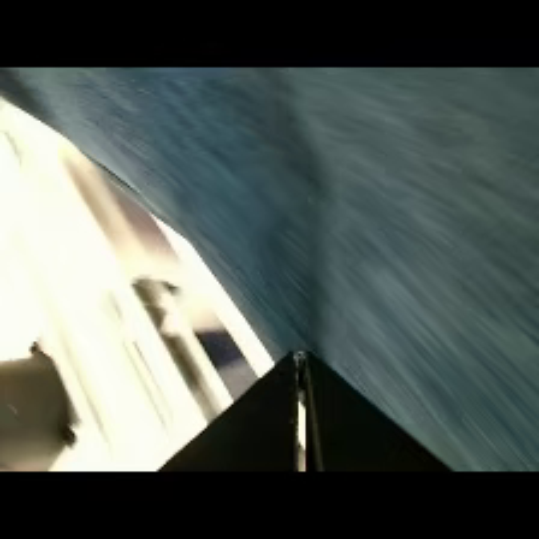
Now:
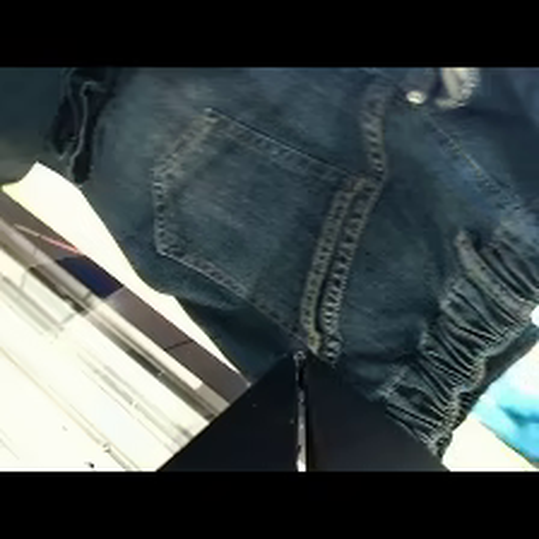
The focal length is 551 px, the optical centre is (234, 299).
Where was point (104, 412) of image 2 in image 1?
out of view
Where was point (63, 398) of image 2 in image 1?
out of view
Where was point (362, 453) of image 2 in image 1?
on the gripper
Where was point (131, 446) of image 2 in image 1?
out of view
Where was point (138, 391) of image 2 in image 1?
out of view
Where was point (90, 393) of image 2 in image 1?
out of view
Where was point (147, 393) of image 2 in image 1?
out of view
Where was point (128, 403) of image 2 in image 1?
out of view
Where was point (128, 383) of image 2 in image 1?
out of view
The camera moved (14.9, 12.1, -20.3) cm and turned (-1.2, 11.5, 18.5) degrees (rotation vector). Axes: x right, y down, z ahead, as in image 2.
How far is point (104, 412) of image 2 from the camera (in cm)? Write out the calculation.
In image 1: out of view, so can't triangulate
Depth by eye ≈ 63.6 cm
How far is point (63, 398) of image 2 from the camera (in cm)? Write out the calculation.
In image 1: out of view, so can't triangulate
Depth by eye ≈ 66.5 cm
